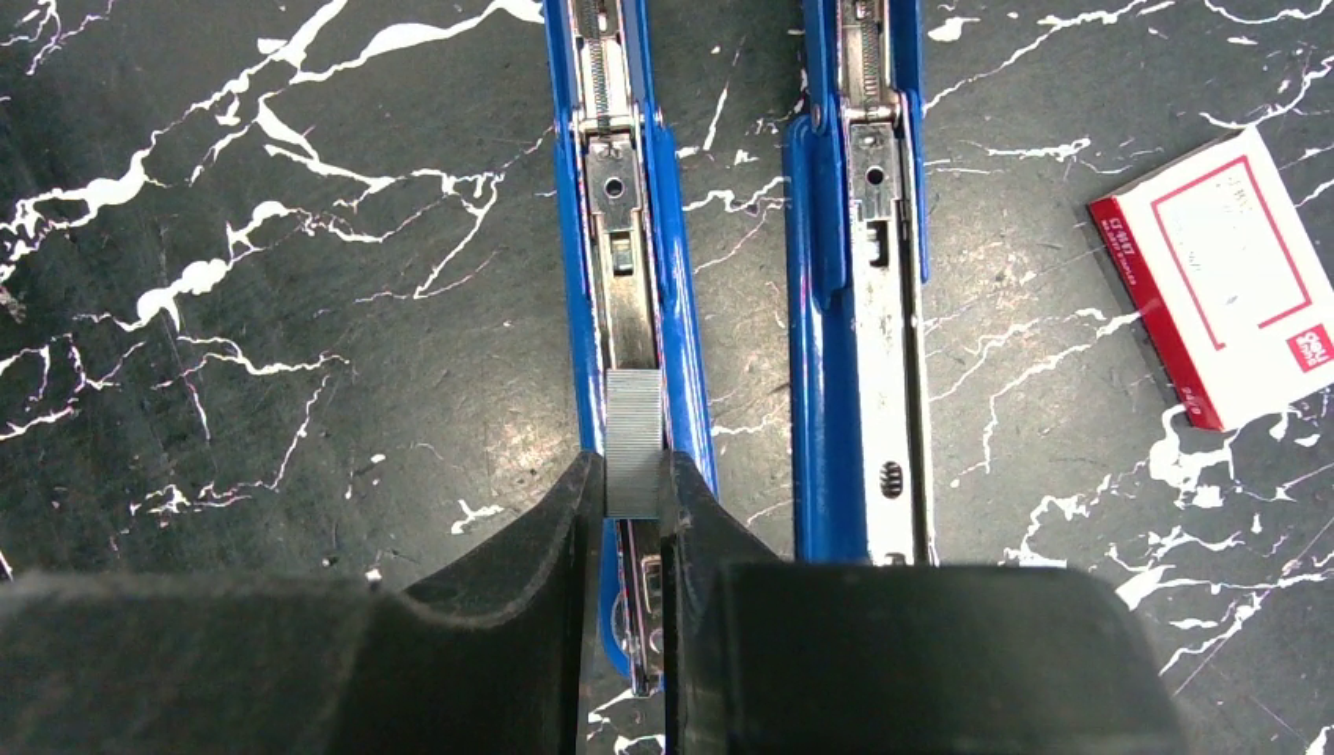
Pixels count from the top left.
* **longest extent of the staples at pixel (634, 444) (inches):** 1.3
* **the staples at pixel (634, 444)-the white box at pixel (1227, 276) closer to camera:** staples
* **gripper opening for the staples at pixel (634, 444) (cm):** 1.3
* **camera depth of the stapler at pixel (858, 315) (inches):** 6.2
